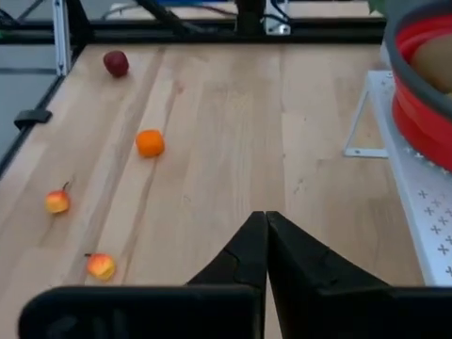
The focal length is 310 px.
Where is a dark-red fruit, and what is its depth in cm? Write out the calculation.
Pixel: (114, 59)
Edges: (112, 51), (120, 77)
Size in the image = √((120 - 112)² + (77 - 51)²) = 27 px
Actual size ≈ 4.9 cm
Depth = focal length × actual size / size in the image = 310 × 4.9 / 27 = 56.3 cm
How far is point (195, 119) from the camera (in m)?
0.51
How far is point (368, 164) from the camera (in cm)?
43.8
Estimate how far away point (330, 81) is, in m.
0.56
